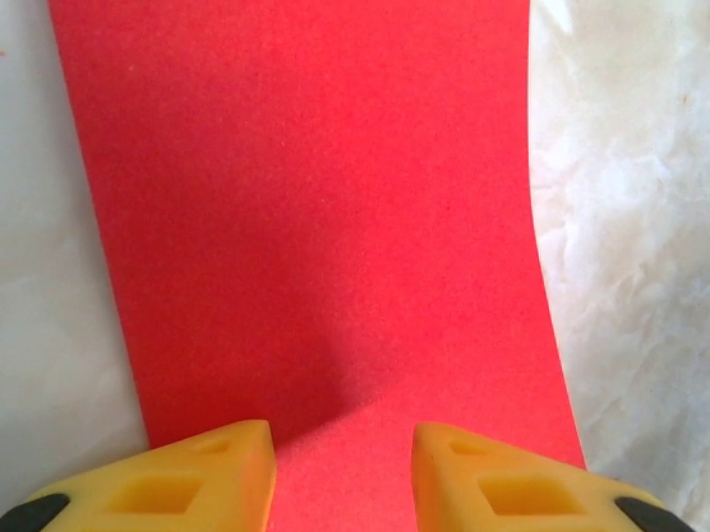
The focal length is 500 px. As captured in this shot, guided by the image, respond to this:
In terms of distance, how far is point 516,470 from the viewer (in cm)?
7.2

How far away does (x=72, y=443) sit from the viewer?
7.4cm

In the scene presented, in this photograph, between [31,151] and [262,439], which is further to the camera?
[262,439]

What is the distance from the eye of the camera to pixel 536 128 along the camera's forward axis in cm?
12.0

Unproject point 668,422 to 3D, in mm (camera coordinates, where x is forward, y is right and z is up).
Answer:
(188, 116, -58)

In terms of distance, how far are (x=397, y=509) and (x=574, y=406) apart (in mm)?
67

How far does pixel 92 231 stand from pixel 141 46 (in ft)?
0.090

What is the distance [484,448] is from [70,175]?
7.3cm

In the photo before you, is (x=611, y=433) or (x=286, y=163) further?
(x=611, y=433)

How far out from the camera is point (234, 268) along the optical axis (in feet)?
0.275

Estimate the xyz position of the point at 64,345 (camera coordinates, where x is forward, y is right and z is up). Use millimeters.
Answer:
(71, -42, -12)

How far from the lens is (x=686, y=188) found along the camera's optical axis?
0.164 meters

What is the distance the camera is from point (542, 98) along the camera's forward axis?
0.119 m

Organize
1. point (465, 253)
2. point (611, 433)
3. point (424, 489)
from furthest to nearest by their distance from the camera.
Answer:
point (611, 433), point (465, 253), point (424, 489)

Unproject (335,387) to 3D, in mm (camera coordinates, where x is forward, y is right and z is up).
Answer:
(99, -4, -24)

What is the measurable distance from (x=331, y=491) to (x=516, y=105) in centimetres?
9.4

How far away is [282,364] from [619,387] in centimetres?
12.3

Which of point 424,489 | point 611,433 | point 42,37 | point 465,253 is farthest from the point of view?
point 611,433

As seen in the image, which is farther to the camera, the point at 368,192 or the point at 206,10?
the point at 368,192

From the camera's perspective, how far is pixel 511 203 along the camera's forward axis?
0.119 m

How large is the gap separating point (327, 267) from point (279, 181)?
19 mm

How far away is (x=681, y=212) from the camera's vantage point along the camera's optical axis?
0.543 ft

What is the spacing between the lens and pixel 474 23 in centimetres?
10.3
